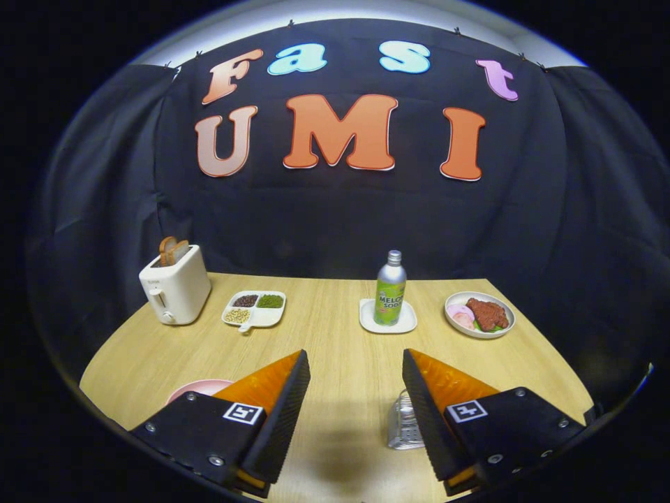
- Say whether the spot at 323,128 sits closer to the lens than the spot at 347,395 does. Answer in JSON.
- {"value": false}
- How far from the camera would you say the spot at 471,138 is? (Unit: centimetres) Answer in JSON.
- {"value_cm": 57.8}
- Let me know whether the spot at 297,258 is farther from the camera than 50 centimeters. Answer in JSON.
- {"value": true}
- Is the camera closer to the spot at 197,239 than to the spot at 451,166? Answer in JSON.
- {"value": false}
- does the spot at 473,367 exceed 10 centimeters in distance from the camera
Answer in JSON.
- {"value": true}
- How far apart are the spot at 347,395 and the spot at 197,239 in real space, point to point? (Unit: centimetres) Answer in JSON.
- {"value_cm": 95.0}
